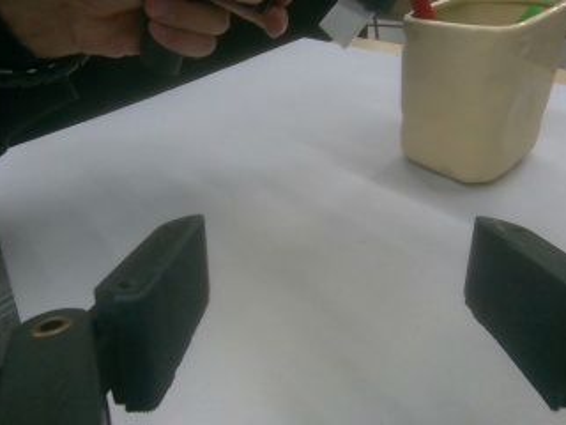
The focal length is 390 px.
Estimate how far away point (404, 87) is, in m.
0.278
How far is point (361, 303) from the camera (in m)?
0.217
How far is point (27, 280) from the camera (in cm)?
26.7
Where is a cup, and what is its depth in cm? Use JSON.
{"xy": [480, 84], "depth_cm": 23.2}
